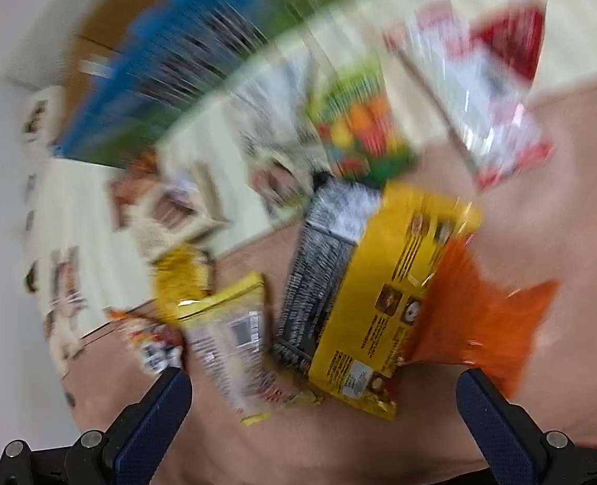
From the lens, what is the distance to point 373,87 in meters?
0.231

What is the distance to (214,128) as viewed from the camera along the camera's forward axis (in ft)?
0.968

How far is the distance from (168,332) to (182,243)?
9.4 cm

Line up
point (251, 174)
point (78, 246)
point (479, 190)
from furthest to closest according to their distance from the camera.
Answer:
1. point (78, 246)
2. point (251, 174)
3. point (479, 190)

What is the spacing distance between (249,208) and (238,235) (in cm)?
2.6

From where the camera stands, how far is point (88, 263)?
0.390 meters

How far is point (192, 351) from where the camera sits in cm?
31.4

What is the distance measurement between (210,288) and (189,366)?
0.331 feet

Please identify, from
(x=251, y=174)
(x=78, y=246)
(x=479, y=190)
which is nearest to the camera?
(x=479, y=190)

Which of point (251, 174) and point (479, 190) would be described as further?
point (251, 174)

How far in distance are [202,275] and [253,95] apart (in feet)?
0.566

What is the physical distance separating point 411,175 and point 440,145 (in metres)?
0.033

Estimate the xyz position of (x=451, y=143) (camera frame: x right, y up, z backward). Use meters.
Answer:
(0.111, 0.076, -0.210)

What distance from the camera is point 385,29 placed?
22.1 cm

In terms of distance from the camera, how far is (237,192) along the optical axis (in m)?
0.286

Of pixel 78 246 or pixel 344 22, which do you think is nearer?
pixel 344 22

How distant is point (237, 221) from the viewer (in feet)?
0.932

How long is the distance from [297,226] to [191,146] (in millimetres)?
145

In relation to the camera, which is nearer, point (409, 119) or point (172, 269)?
point (409, 119)

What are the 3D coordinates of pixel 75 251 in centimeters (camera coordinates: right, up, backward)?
(-34.9, -0.5, -41.2)

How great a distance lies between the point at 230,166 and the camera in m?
0.290

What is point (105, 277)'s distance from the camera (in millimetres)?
368

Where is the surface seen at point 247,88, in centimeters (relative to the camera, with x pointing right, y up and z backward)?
(-4.9, 14.4, -27.2)
